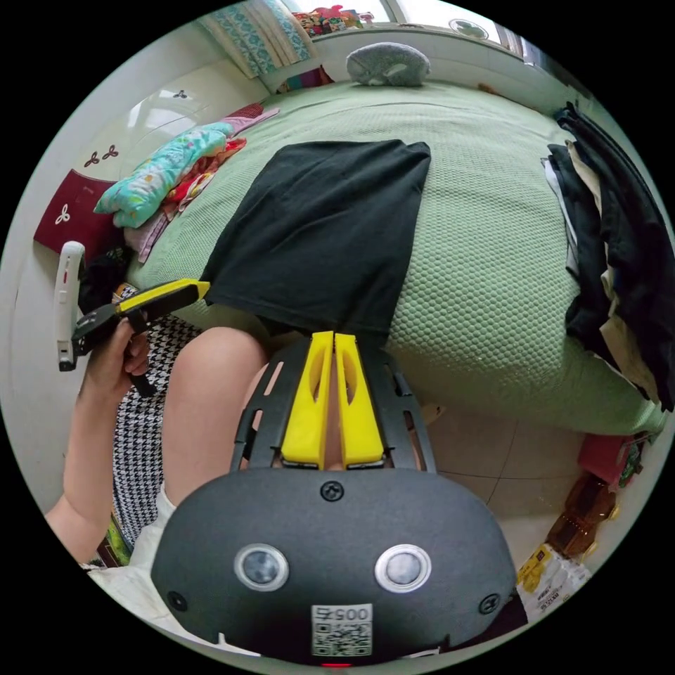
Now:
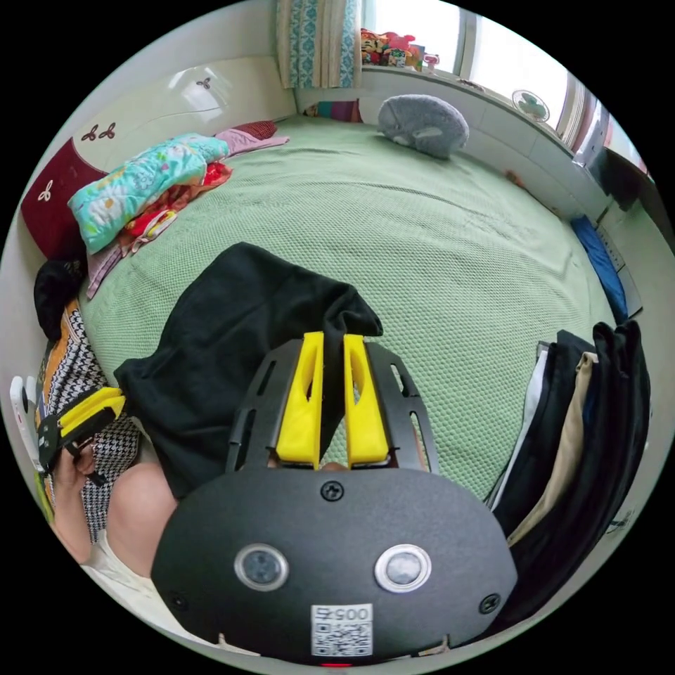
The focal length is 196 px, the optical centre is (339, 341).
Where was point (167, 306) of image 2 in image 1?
[239, 202]
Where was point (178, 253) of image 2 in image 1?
[233, 180]
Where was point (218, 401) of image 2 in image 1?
[314, 206]
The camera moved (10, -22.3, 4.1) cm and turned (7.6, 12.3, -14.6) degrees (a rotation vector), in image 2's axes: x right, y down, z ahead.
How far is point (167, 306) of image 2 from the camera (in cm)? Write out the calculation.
In image 1: (239, 202)
Lens distortion: too large to triangulate
Depth by eye ≈ 25.2 cm
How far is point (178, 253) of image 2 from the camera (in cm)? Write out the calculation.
In image 1: (233, 180)
Lens distortion: too large to triangulate
Depth by eye ≈ 29.3 cm
